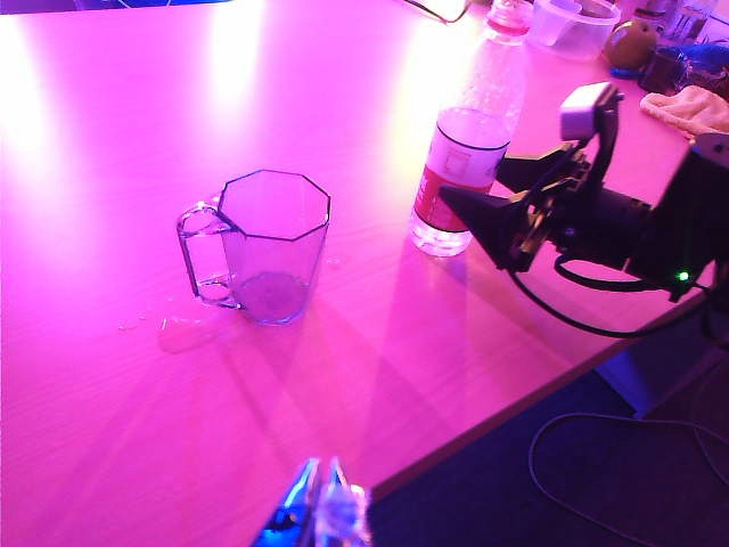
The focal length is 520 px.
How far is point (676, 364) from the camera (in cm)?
131.6
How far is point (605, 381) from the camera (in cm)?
151.0
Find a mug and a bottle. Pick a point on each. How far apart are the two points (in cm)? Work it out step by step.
Mug: pixel (269, 215), depth ≈ 41.0 cm
Bottle: pixel (480, 116), depth ≈ 40.8 cm
Difference in the image plane ≈ 18.4 cm
Depth difference = 41.0 - 40.8 = 0.2 cm
Total distance = √(difference in the image plane² + depth difference²) = √(18.4² + 0.2²) = 18.4 cm
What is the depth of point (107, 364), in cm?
37.8
